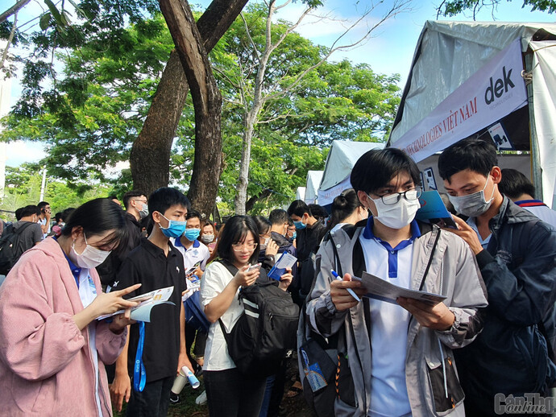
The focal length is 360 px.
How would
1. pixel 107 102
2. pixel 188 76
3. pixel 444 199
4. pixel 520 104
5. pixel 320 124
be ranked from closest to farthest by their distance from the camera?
pixel 520 104 → pixel 444 199 → pixel 188 76 → pixel 107 102 → pixel 320 124

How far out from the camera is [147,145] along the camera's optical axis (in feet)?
15.7

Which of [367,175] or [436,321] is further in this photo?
[367,175]

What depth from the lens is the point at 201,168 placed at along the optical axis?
4.74m

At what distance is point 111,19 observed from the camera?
5.86 metres

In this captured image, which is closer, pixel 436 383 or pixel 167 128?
pixel 436 383

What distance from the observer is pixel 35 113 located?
6.20 meters

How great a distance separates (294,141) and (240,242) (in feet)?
59.7

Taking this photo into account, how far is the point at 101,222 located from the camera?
182cm

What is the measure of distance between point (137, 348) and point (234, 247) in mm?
874

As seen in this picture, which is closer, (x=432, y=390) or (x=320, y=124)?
(x=432, y=390)

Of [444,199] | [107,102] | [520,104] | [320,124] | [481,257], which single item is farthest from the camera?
[320,124]

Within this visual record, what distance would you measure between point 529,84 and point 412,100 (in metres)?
2.23

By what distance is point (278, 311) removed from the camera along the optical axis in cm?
229

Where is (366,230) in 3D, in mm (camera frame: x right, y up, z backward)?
(410, -103, -1671)

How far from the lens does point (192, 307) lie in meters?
3.27

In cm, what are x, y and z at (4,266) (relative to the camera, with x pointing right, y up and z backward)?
(-426, -91, -559)

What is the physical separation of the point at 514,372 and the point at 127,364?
216cm

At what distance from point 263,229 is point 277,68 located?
17221 mm

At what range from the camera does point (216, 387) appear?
7.35ft

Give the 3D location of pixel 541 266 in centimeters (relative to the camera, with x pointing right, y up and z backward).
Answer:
(112, -25, -153)

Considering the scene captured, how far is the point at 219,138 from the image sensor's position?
482 centimetres

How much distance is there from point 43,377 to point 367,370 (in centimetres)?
130
